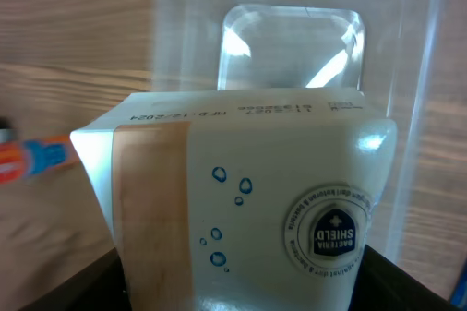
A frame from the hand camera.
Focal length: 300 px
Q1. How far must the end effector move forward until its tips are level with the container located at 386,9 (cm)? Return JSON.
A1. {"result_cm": 17.5}

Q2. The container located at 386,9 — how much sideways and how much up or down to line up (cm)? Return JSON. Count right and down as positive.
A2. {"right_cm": 11.0, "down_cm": -7.0}

